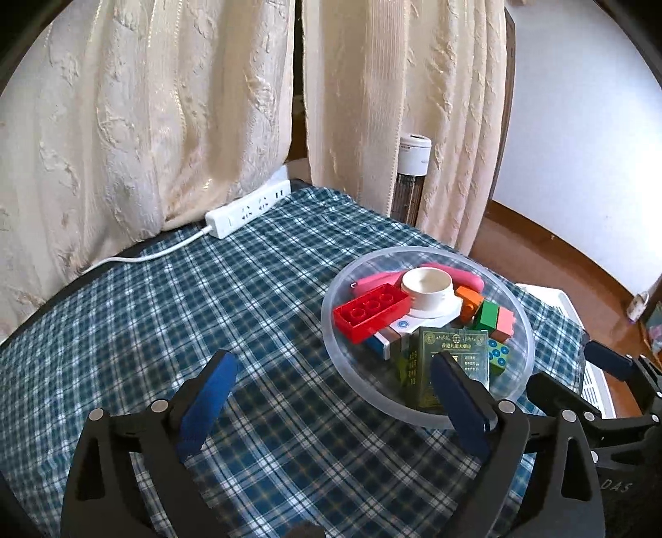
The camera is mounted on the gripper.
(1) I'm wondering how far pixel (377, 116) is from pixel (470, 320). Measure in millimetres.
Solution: 443 mm
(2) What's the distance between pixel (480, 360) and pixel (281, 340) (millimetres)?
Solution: 184 mm
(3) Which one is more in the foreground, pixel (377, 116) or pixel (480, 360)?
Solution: Pixel (480, 360)
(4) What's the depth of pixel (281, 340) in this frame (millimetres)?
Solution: 247 mm
